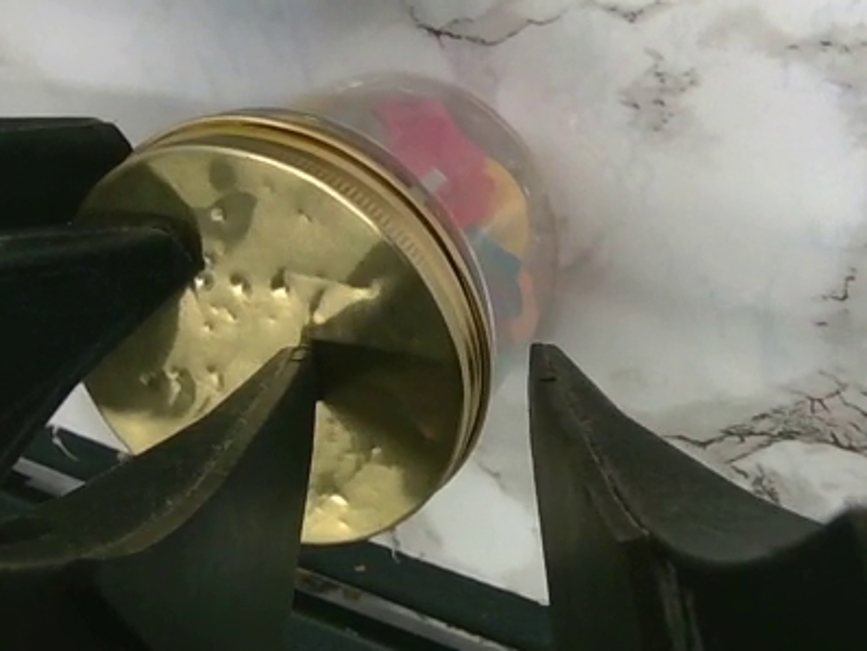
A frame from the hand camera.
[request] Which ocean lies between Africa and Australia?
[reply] The Indian Ocean
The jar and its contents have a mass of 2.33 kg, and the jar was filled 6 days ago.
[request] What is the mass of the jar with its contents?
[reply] 2.33 kg
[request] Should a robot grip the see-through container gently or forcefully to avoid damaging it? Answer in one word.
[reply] Gently
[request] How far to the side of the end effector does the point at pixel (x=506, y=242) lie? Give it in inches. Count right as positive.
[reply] 0.6
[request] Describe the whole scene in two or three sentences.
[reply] A clear jar with a dented, gold-coloured metal lid sits on a white marble-patterned surface, with colourful pieces visible inside it. Dark gripper fingers reach in from the left and the bottom of the view. A dark green edge runs along the bottom behind the fingers.
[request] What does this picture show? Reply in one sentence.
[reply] It shows a robot gripper's dark fingers around a clear, gold-lidded jar of colourful pieces on a marble-patterned surface.
